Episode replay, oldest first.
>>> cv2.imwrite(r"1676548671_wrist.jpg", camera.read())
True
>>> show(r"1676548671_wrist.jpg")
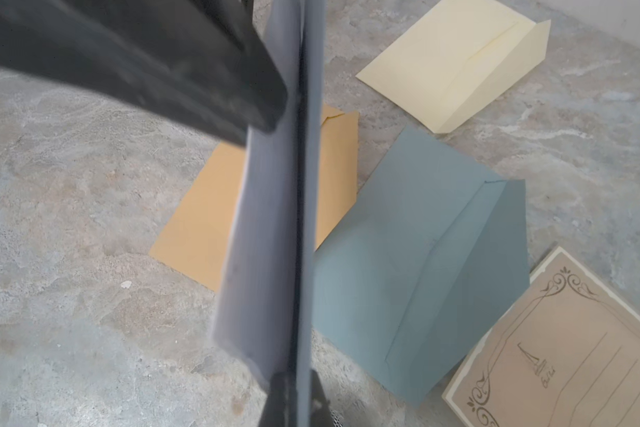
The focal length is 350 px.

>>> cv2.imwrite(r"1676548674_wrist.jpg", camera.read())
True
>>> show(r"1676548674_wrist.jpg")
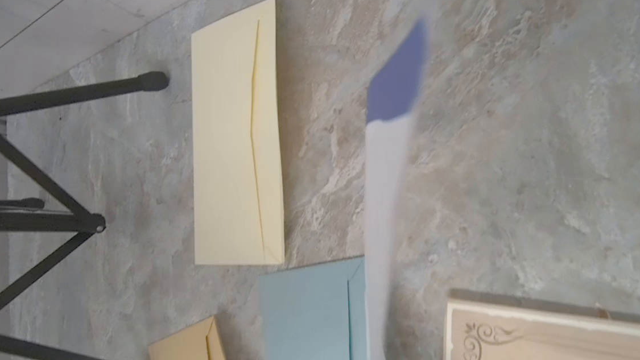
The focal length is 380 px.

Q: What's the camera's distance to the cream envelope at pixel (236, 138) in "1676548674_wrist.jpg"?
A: ~0.36 m
